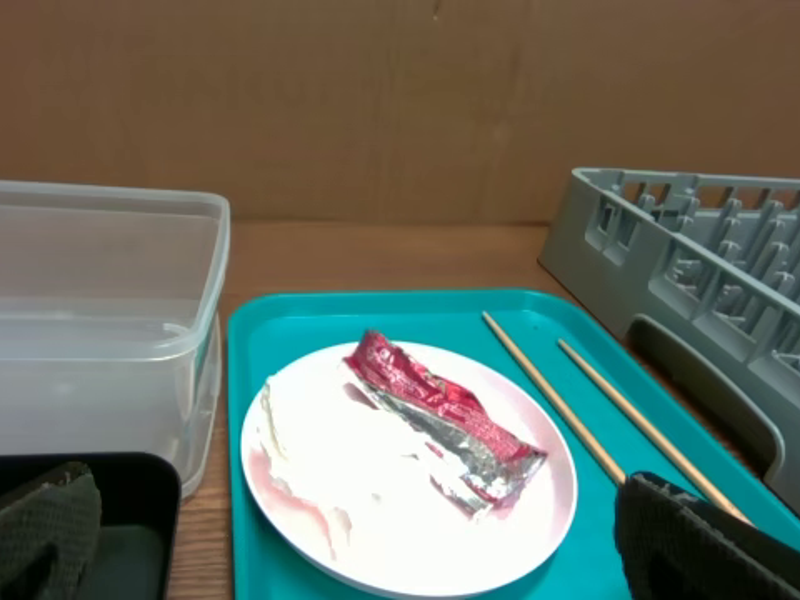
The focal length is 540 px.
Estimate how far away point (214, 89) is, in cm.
52.5
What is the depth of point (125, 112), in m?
0.522
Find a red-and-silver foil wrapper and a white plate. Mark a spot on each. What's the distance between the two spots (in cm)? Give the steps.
Red-and-silver foil wrapper: pixel (489, 464), depth: about 28.7 cm
White plate: pixel (434, 555), depth: about 26.3 cm
Difference in the image plane: about 5.0 cm
Depth difference = 28.7 - 26.3 = 2.4 cm
Total distance = sqrt(difference in the image plane^2 + depth difference^2) = sqrt(5.0^2 + 2.4^2) = 5.5 cm
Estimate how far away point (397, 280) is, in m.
0.518
